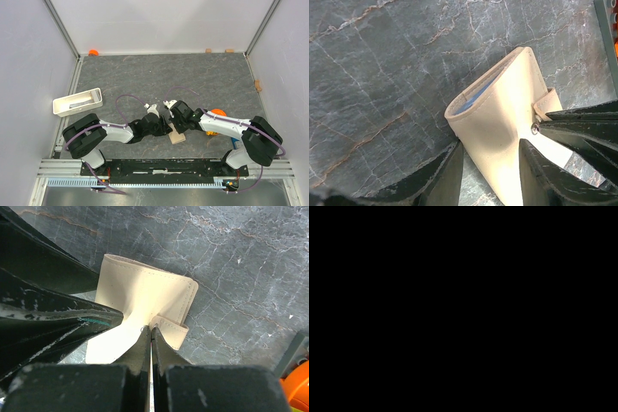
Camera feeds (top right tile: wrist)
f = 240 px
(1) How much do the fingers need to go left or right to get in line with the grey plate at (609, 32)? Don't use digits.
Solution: Twelve centimetres right
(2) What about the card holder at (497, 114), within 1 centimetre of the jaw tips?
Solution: No
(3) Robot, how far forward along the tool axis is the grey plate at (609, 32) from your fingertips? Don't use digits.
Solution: Thirteen centimetres
